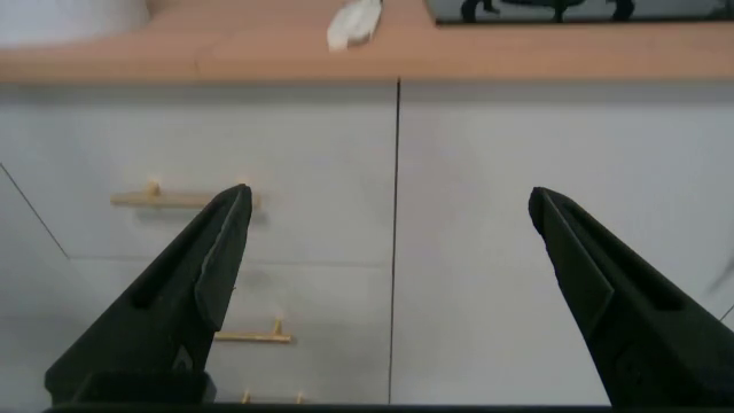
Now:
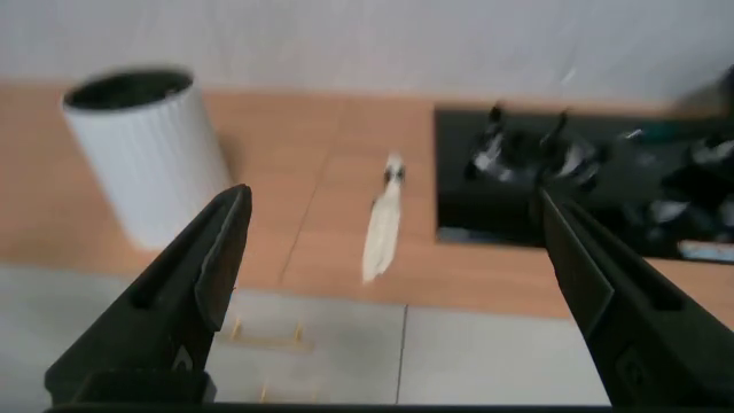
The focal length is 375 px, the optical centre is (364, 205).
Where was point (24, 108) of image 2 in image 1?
out of view
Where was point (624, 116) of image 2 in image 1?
out of view
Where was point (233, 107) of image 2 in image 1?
out of view
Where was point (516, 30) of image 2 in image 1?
out of view
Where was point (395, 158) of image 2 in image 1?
out of view
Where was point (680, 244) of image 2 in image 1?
out of view
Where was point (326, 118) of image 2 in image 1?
out of view
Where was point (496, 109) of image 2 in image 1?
out of view
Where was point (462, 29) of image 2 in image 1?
out of view
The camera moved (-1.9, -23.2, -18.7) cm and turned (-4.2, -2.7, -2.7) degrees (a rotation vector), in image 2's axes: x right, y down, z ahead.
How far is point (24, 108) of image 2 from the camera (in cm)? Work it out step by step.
Same point in image 1: out of view, so can't triangulate
Depth by eye ≈ 86.5 cm
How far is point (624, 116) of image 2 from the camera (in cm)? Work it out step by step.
Same point in image 1: out of view, so can't triangulate
Depth by eye ≈ 76.6 cm
